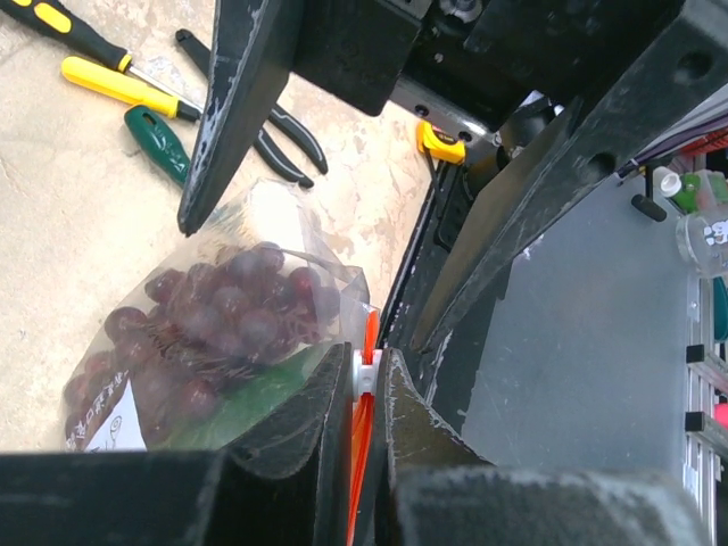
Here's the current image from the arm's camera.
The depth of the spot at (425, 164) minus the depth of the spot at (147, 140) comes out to 179 millimetres.
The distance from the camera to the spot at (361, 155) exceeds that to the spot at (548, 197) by 381 millimetres.
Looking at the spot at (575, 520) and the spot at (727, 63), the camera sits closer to the spot at (575, 520).
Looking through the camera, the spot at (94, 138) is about 388 millimetres away.
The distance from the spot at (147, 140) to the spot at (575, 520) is 418 millimetres.
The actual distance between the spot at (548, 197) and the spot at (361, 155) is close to 398 millimetres.
